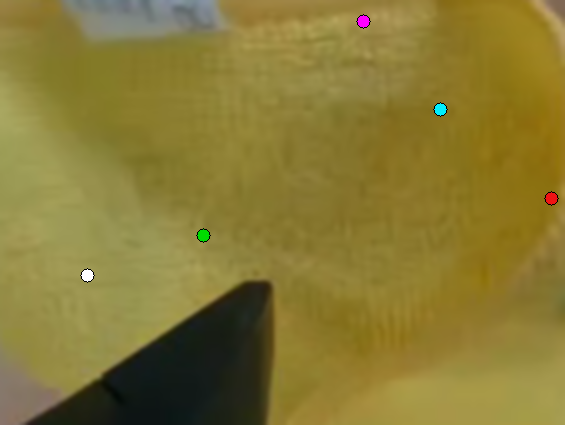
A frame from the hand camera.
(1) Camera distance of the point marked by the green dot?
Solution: Approx. 0.131 meters.
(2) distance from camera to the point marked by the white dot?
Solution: Approx. 0.129 meters.
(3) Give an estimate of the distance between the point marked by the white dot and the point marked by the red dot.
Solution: Approx. 0.073 meters.
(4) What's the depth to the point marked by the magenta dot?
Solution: Approx. 0.119 meters.
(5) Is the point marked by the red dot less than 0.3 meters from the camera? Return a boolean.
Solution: True
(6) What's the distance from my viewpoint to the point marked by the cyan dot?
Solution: Approx. 0.124 meters.
